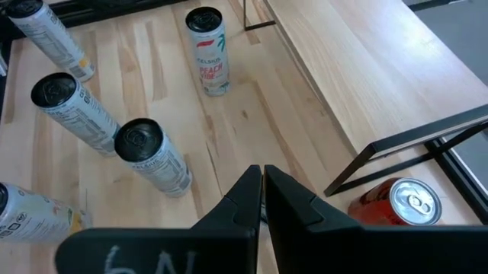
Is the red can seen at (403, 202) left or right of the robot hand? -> right
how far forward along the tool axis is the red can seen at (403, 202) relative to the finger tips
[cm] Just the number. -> 13.7
